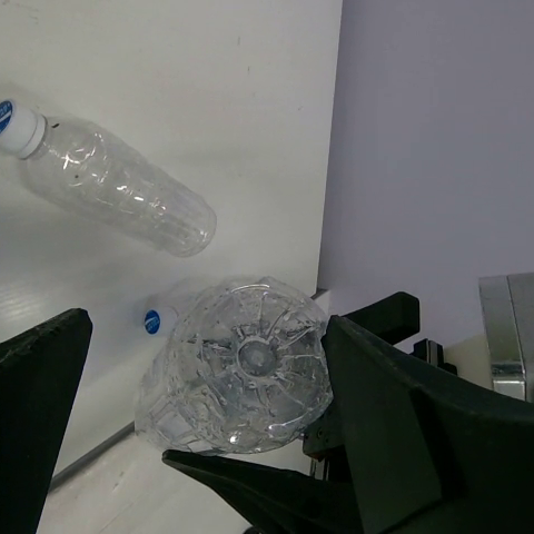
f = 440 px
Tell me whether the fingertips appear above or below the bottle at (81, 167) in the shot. below
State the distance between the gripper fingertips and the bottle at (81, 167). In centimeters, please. approx. 24.9 centimeters
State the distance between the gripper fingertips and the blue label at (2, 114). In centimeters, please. approx. 20.5 centimeters
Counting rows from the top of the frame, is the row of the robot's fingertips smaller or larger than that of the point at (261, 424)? smaller
